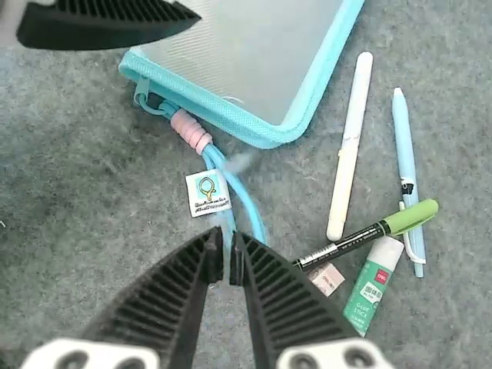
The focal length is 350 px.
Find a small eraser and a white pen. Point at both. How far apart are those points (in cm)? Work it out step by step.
Small eraser: pixel (327, 278), depth ~ 24.3 cm
White pen: pixel (350, 145), depth ~ 25.7 cm
Gap in the image plane ~ 9.7 cm
Depth gap = 25.7 - 24.3 = 1.4 cm
Distance = sqrt(gap in the image plane**2 + depth gap**2) = sqrt(9.7**2 + 1.4**2) = 9.8 cm
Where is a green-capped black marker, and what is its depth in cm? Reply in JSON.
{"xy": [369, 231], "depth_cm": 25.3}
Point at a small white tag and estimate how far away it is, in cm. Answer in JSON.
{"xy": [207, 194], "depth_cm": 24.3}
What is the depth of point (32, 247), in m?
0.225
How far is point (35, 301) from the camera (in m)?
0.224
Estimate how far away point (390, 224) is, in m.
0.254
